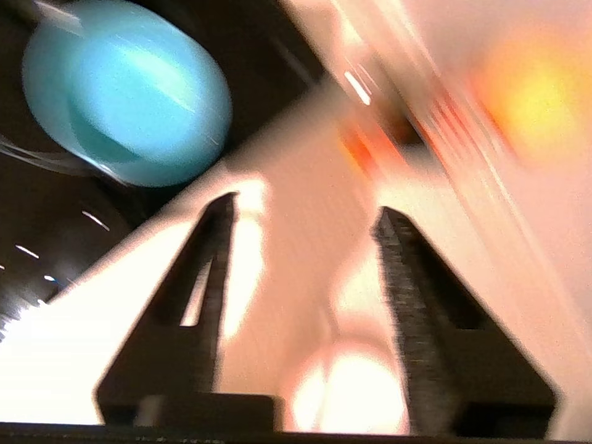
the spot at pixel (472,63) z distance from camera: 41.9 centimeters
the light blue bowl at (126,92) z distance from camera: 33.2 centimeters
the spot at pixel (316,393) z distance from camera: 40.5 centimeters
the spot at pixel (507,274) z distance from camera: 48.6 centimeters
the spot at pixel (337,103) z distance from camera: 42.0 centimeters
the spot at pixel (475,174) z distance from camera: 44.8 centimeters
